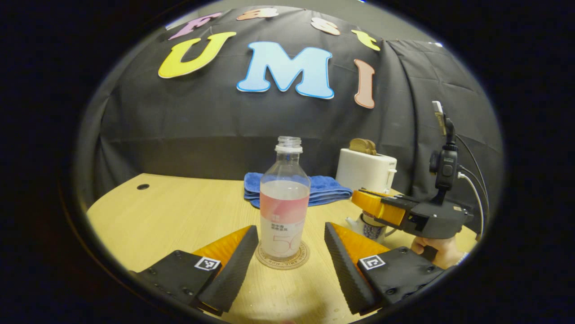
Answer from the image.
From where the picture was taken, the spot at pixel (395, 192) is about 50 cm away.
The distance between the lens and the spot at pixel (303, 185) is 15 cm.
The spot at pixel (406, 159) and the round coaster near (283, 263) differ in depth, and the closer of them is the round coaster near (283, 263).
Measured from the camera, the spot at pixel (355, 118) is 53 cm away.
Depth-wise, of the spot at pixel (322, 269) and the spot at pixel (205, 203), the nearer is the spot at pixel (322, 269).
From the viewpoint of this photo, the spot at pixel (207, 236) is 22 cm away.
